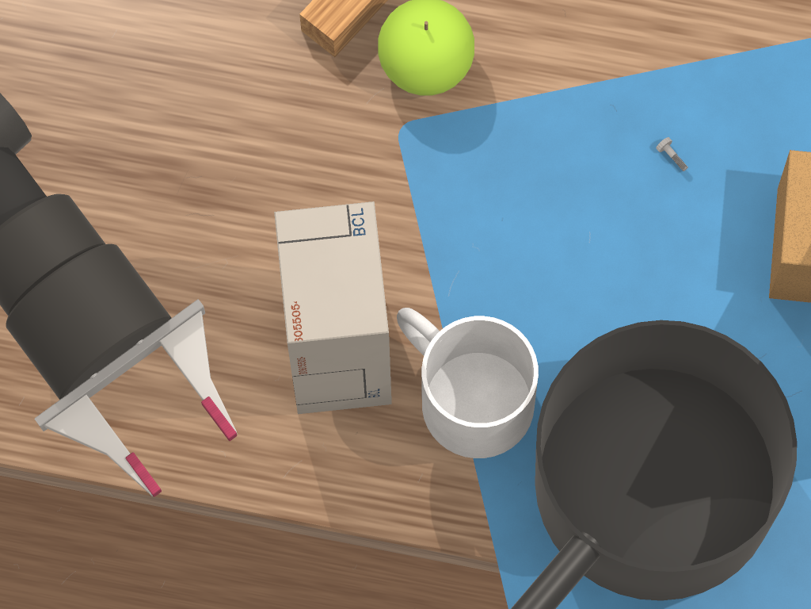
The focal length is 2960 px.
the pot at (x=659, y=463) z distance from camera - 2.02 meters.
the mug at (x=474, y=382) observed depth - 2.04 meters.
range to the box at (x=334, y=307) - 1.89 meters.
the bolt at (x=671, y=152) depth estimate - 2.09 meters.
point (x=724, y=5) camera distance - 2.13 meters.
estimated depth of point (x=317, y=5) - 2.10 meters.
direct distance the bolt at (x=671, y=152)–point (x=317, y=5) - 0.27 meters.
point (x=435, y=26) distance to camera - 2.06 meters.
